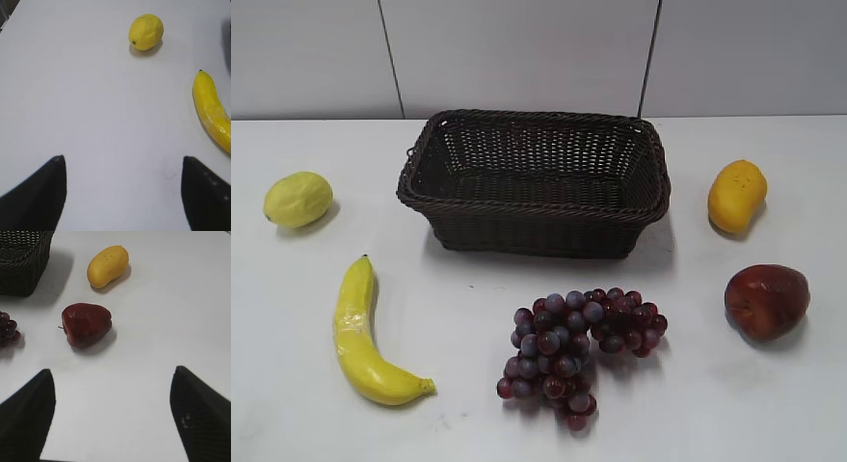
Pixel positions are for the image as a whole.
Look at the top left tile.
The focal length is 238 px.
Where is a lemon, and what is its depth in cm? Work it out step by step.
Location: (146, 31)
Opposite edges: (132, 46), (159, 18)
Size in the image = √((159 - 132)² + (46 - 18)²) = 39 px
Actual size ≈ 7.3 cm
Distance = focal length · actual size / size in the image = 238 · 7.3 / 39 = 44.5 cm
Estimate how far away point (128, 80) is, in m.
0.482
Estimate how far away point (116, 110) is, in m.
0.437
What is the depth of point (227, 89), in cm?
46.7
